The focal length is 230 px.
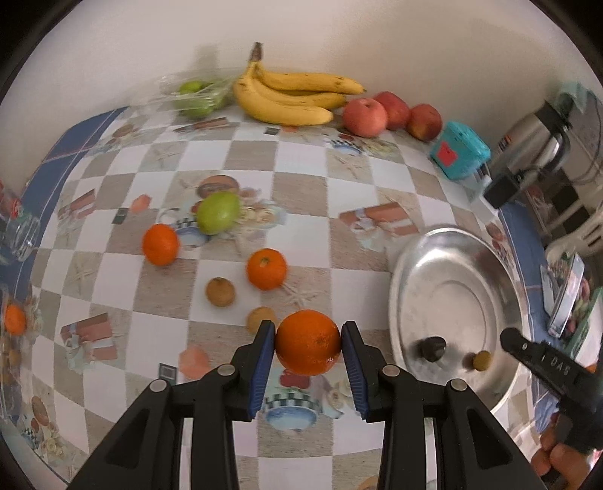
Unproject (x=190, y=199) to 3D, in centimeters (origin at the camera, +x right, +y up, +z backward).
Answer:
(-13.6, 7.8, -24.3)

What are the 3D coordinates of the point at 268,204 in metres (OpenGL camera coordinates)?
(-0.041, 0.069, -0.253)

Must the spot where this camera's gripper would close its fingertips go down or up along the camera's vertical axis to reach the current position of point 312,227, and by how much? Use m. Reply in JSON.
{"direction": "up", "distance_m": 0.075}

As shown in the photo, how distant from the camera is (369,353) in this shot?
0.086m

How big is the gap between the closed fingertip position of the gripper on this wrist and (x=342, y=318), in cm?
9.2

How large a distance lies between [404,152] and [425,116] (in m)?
0.103

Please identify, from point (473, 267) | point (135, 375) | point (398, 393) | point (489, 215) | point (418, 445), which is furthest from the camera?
point (489, 215)

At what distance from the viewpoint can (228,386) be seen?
6.8 cm

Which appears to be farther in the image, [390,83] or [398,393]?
[390,83]

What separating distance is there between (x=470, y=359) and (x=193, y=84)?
0.631 metres

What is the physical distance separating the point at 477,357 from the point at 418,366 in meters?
0.088

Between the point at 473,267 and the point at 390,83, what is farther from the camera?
the point at 390,83

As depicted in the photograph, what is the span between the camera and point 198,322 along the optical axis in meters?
0.192

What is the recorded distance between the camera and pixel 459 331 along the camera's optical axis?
22.5 cm

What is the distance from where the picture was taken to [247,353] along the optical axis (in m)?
0.087

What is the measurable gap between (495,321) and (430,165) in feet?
0.914

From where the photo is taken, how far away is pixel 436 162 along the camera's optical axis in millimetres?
350

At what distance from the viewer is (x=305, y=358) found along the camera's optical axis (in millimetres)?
107

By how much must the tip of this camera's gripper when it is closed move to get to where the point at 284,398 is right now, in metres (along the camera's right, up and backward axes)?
(-0.018, -0.080, -0.045)

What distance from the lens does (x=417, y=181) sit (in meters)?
0.311

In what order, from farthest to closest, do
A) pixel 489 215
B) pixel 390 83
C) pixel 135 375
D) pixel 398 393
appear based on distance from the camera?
pixel 390 83
pixel 489 215
pixel 135 375
pixel 398 393

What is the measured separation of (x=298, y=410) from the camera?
0.173m

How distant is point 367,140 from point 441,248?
0.215 metres

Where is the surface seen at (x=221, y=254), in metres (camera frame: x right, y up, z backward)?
(-0.084, 0.011, -0.223)

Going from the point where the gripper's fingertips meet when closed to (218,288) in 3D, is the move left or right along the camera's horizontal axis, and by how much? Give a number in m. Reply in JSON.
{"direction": "left", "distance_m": 0.074}

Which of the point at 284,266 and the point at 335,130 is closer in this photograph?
the point at 284,266

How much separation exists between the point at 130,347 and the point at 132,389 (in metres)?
0.043
